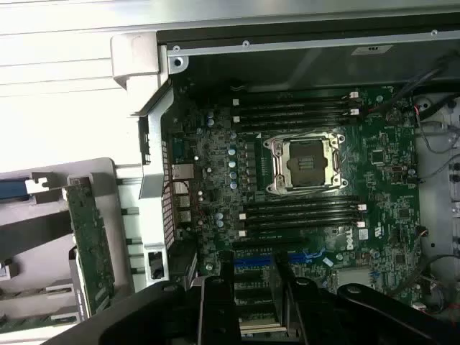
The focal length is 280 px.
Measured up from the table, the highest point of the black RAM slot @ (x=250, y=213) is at 1.8 cm.
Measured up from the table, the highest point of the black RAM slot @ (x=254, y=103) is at 1.8 cm.
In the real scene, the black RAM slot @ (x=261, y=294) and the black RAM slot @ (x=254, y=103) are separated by 23.9 cm, point to point.
